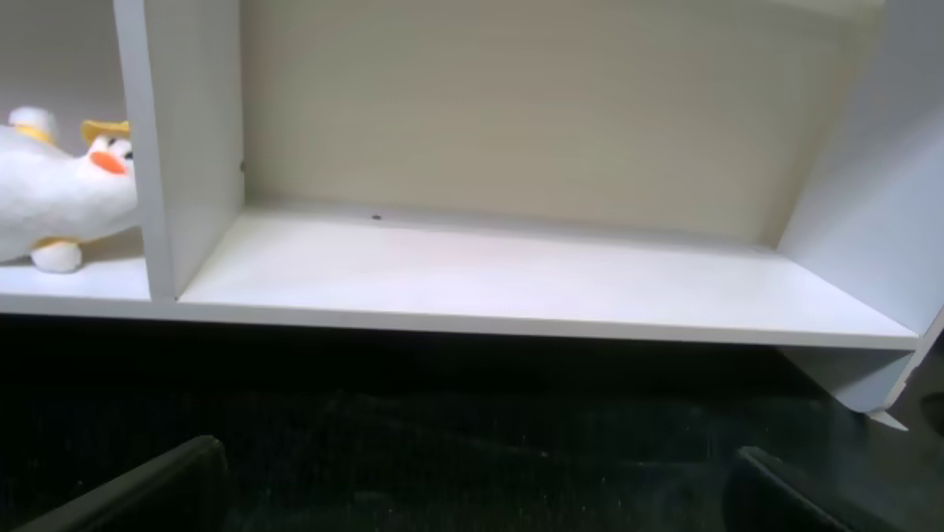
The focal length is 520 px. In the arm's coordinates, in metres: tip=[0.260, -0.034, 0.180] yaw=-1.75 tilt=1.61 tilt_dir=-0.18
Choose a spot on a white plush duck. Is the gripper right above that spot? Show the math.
White plush duck: pixel (37, 200)
Where the gripper would land: below the image
Error right in the image: about -0.248 m
Error up in the image: about 0.203 m
Image right, in the arm's axes = (cos(yaw), sin(yaw)) = (cos(-1.75), sin(-1.75)) = (-0.178, -0.984)
Image up, in the arm's axes = (-sin(yaw), cos(yaw)) = (0.984, -0.178)
Move = error right * image right + error up * image up = -0.248 * (-0.178, -0.984) + 0.203 * (0.984, -0.178) = (0.244, 0.208) m
Target = tip + move = (0.260, -0.034) + (0.244, 0.208) = (0.504, 0.174) m
Length of the move = sqrt(0.244^2 + 0.208^2) = 0.321 m
Lined up (within 0.02 m)? 0.321 >= 0.02, so no
